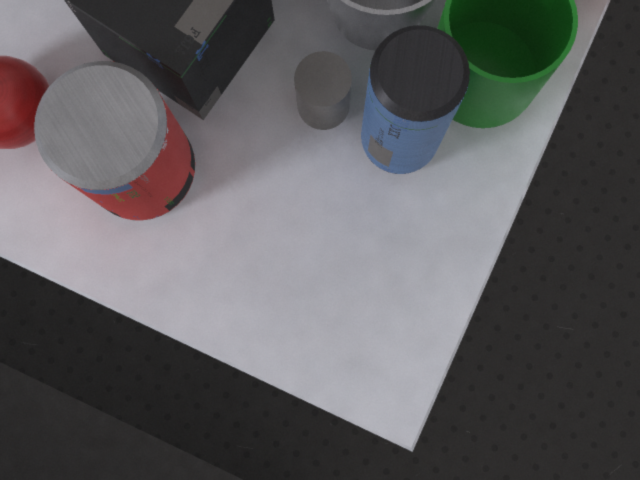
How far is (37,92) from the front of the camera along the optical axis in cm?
54.1

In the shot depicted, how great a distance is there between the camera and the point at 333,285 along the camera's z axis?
0.564 m

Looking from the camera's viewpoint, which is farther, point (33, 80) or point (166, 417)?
point (166, 417)

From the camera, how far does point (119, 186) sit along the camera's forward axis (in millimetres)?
468

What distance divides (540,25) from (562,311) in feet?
2.635

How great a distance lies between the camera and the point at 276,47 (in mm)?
588

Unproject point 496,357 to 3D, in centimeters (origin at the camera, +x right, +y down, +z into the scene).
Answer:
(26.4, 17.6, 126.8)

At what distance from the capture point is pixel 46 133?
467 mm

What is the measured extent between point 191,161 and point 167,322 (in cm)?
10.8

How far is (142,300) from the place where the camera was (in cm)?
56.4

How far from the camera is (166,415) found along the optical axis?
126.1 centimetres

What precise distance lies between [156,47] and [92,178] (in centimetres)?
8.9

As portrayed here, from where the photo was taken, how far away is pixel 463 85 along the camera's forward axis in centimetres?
44.5

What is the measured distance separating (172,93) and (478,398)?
0.844 meters

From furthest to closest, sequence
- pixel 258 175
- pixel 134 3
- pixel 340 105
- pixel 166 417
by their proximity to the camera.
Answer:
pixel 166 417 > pixel 258 175 > pixel 340 105 > pixel 134 3

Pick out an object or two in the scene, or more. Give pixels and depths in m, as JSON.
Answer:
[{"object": "can", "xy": [115, 140], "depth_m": 0.466}]

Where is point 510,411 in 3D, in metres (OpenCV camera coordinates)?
(0.282, 0.254, 1.257)

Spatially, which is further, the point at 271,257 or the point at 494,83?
the point at 271,257
